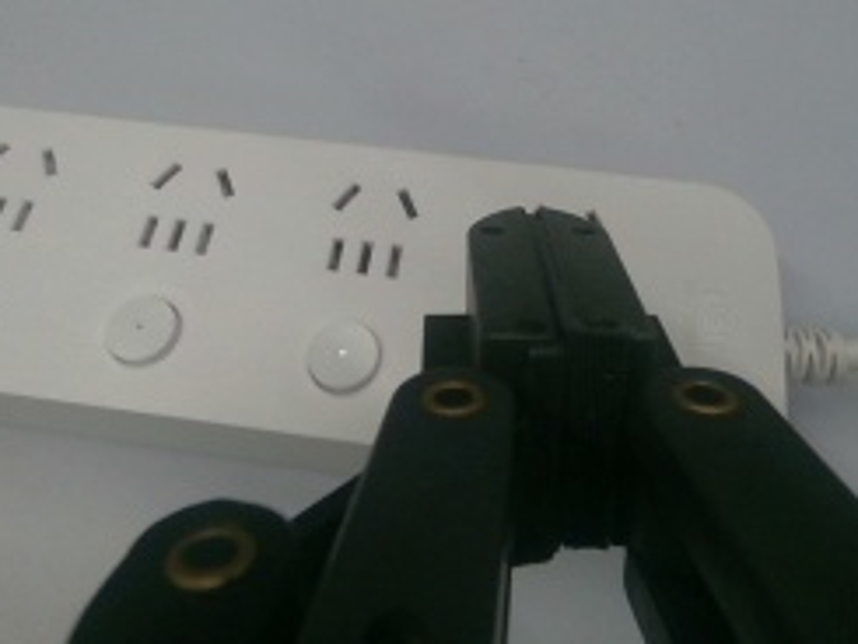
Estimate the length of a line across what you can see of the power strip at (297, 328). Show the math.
Real size ≈ 6.9 cm
Edges: (283, 460), (318, 146)
Size in pixels = √((318 - 283)² + (460 - 146)²) = 316 px
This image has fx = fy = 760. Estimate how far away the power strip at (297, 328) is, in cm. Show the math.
Depth = focal length · real size / size in pixels = 760 · 6.9 / 316 = 16.6 cm
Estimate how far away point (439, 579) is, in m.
0.05
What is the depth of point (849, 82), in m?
0.23
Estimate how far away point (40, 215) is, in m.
0.17
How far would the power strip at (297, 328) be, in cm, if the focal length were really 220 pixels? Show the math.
Depth = focal length · real size / size in pixels = 220 · 6.9 / 316 = 4.8 cm
